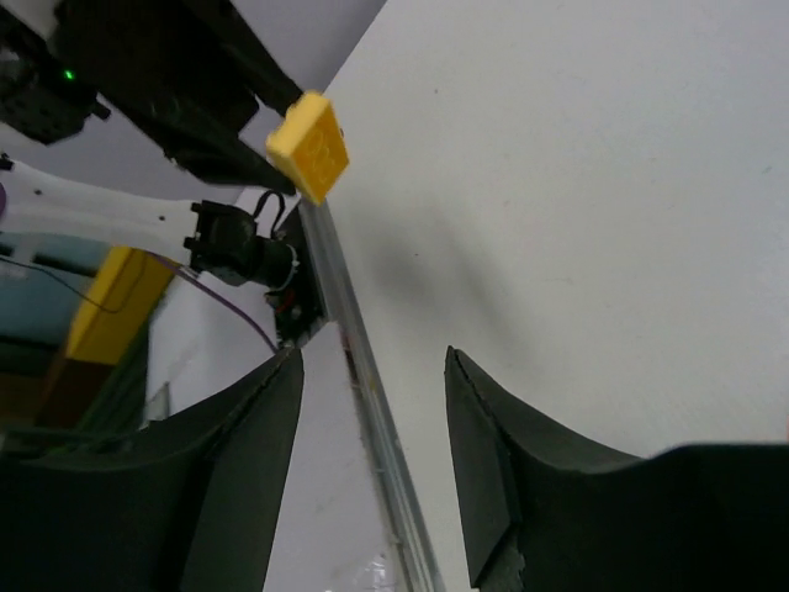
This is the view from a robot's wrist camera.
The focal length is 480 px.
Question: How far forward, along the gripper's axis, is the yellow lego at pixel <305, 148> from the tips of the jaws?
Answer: 10.7 centimeters

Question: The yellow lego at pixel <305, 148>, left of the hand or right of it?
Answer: left

